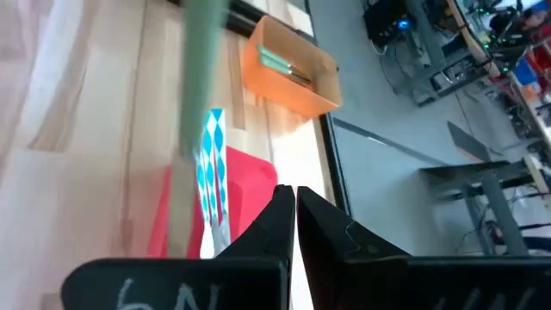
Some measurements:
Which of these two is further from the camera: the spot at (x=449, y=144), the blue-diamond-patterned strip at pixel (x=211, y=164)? spot at (x=449, y=144)
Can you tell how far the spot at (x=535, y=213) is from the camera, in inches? 130.3
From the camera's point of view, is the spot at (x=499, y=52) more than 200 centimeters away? yes
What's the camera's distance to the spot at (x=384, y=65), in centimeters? 314.9
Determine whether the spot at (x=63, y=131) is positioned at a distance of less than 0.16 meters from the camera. no
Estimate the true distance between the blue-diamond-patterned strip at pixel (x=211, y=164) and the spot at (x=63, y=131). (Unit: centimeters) 15.6
